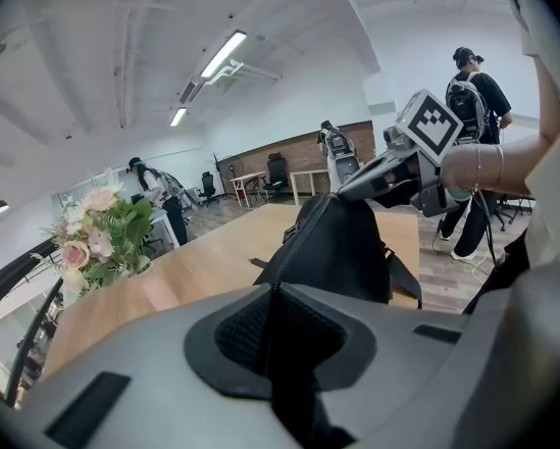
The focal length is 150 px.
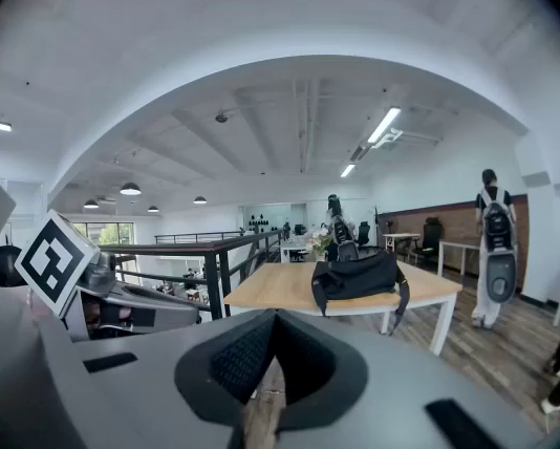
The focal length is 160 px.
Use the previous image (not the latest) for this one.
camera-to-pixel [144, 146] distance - 3.58 m.
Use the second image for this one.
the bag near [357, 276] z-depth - 0.66 m.
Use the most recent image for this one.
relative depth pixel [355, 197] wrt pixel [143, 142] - 2.51 m.
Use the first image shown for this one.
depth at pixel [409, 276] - 0.26 m.
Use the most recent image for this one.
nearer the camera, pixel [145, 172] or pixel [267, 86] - Pixel [267, 86].
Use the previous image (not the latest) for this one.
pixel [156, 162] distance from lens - 4.03 m.
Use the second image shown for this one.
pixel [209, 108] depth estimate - 2.72 m.
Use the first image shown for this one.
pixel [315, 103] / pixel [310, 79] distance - 0.51 m.
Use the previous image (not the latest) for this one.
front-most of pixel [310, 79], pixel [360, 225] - Pixel [360, 225].
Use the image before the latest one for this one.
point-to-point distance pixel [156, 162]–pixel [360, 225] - 6.05 m.
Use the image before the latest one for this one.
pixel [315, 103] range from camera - 2.41 m.
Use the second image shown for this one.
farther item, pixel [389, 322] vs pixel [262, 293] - Pixel [389, 322].
